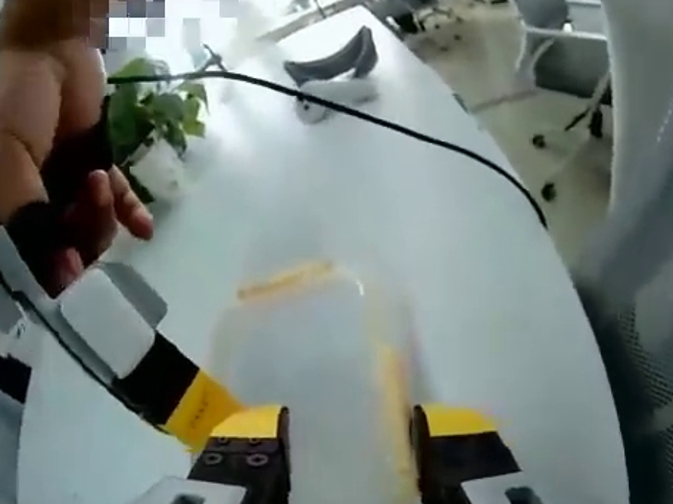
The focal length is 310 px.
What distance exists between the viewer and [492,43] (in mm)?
1982

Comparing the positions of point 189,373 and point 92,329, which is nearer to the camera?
point 92,329

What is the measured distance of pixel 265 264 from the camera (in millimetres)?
306

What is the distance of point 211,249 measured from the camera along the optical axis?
0.371 meters

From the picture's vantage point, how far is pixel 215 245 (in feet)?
1.222

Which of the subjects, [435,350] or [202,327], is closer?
[435,350]

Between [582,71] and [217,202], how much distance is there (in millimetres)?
1092

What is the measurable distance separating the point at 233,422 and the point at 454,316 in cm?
15.4

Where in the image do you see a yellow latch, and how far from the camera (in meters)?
[287, 277], 0.281 meters

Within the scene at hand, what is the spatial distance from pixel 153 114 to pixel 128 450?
1.803 feet

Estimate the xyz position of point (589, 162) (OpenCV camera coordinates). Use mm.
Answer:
(1062, -390, 960)

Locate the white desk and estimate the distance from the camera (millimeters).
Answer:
(386, 187), 297 millimeters

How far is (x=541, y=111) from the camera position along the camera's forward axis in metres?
1.272

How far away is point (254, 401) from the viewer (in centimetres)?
21.7

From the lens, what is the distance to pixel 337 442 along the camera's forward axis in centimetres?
17.4

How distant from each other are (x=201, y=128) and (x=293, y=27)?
2.969m

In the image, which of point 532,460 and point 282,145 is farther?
point 282,145

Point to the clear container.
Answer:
(320,394)

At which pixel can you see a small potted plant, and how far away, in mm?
(158, 121), 498 mm

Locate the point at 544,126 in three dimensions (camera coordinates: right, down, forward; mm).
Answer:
(1014, -634, 1204)

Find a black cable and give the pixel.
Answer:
(373, 120)

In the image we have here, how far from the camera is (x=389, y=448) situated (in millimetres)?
159
